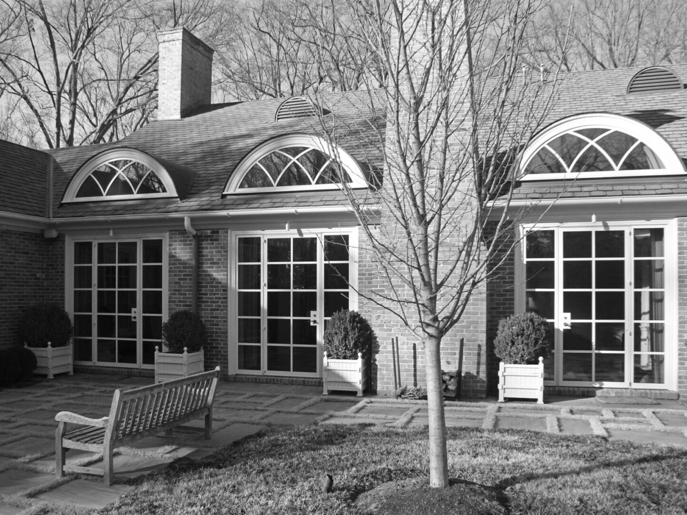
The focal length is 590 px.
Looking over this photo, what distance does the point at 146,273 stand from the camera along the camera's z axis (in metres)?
11.2

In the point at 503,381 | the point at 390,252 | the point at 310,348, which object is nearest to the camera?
the point at 390,252

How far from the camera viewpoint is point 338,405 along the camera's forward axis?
8.55 meters

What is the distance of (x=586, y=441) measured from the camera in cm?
627

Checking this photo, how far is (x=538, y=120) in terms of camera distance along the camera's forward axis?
4.40 meters

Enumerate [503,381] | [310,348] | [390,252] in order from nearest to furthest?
[390,252] < [503,381] < [310,348]

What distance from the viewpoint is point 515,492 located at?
4.75 m

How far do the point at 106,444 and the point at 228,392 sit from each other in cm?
434

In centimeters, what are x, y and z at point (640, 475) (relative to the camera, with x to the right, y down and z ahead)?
(257, 189, 512)

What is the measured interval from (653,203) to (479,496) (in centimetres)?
613

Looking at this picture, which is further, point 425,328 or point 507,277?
point 507,277

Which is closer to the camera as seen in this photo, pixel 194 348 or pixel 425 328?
pixel 425 328

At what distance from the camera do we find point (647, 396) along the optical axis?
8.69m

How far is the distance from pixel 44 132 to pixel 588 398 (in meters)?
24.1

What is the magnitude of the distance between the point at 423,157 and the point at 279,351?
20.7 ft

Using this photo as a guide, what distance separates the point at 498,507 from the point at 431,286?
1.69 metres

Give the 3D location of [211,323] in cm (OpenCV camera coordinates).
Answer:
(-238, 119, 1060)

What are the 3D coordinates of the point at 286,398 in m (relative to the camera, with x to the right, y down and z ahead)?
(-0.88, 2.16, 9.03)

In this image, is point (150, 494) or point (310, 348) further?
point (310, 348)

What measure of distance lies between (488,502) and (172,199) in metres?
8.48

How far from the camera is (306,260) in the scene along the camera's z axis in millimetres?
10283

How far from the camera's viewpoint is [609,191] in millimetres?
8836

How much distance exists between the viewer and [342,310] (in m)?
9.45
